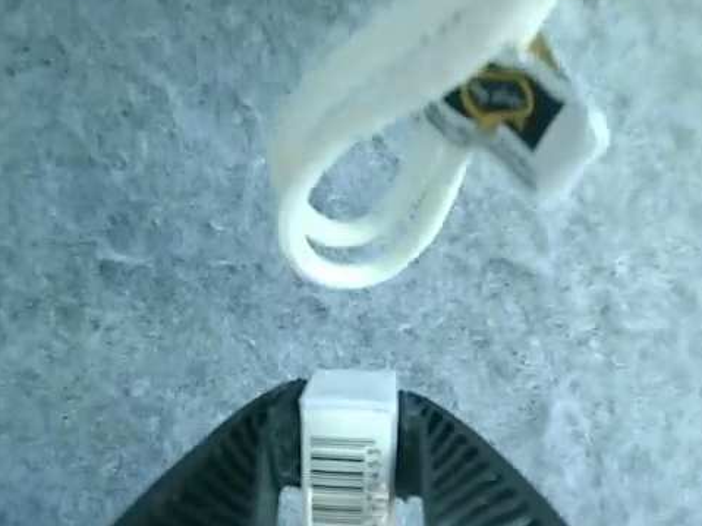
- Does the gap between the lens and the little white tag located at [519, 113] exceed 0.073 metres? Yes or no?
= yes
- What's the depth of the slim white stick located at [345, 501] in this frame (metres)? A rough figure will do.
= 0.12
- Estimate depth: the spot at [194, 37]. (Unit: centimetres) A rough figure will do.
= 19
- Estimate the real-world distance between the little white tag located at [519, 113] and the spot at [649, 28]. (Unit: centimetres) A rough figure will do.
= 14
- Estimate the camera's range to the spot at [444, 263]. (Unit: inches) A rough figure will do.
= 8
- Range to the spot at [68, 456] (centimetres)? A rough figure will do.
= 18
